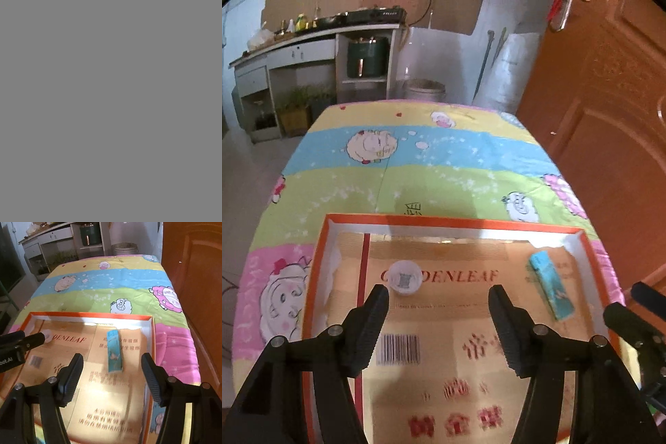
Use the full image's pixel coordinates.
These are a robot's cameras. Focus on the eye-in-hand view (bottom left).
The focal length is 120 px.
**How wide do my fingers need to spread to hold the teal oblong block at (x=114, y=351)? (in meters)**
around 0.023 m

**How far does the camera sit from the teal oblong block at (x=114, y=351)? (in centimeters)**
around 20.3 cm

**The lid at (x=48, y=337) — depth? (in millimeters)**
around 245 mm

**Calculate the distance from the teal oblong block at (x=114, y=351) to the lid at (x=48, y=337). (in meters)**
around 0.154 m

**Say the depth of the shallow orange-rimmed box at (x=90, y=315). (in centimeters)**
around 24.3 cm

